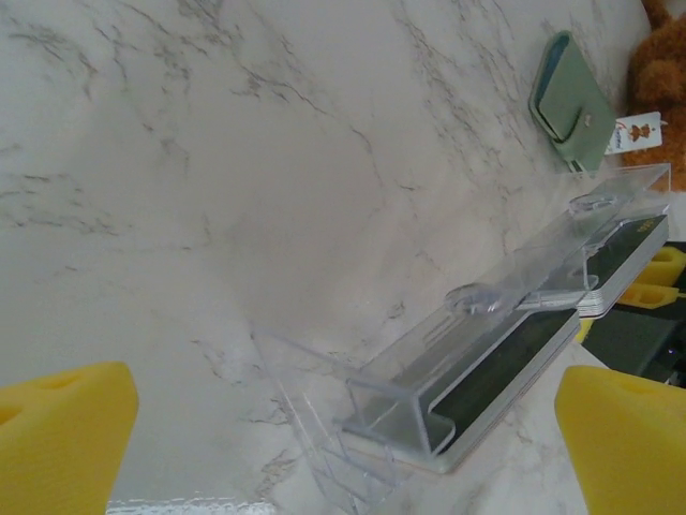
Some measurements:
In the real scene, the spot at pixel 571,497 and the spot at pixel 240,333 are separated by 15.6 inches, point to point.
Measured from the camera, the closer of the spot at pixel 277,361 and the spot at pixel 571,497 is the spot at pixel 277,361.
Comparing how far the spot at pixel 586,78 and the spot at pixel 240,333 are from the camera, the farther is the spot at pixel 586,78.
